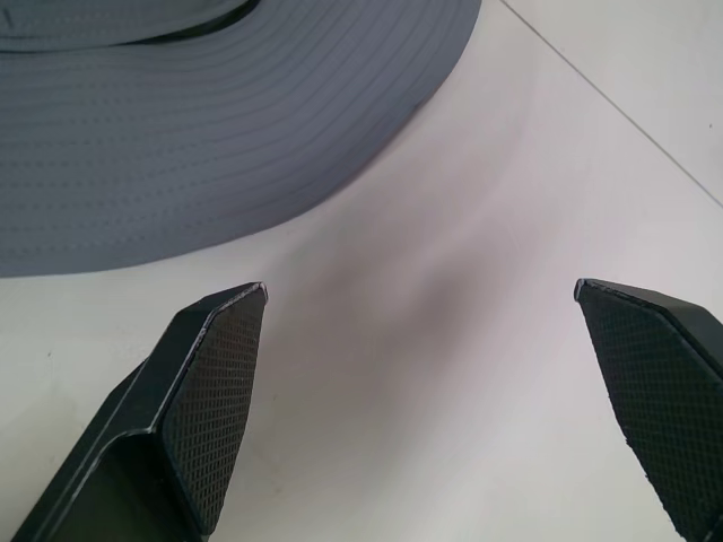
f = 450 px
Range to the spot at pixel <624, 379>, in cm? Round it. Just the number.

8

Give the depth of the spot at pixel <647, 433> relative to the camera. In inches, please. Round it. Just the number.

3

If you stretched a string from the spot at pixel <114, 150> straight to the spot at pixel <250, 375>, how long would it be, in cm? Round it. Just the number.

9

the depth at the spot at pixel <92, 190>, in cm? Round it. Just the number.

13

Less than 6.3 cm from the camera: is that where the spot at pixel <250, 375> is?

no

